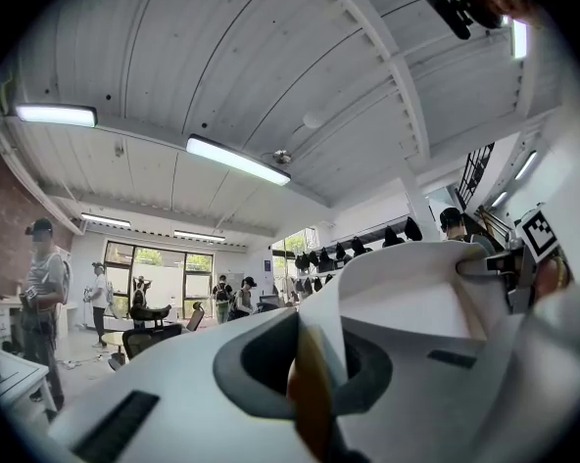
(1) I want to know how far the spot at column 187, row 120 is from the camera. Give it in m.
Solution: approximately 1.144 meters
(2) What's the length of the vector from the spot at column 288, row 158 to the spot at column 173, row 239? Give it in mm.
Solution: approximately 3865 millimeters
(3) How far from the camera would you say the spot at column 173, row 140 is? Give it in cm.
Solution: approximately 117.4 centimeters
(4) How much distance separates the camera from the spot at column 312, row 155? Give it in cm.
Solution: approximately 181.8 centimeters
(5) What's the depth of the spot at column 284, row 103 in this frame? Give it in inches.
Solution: approximately 46.1 inches
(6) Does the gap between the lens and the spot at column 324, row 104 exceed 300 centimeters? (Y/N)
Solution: N
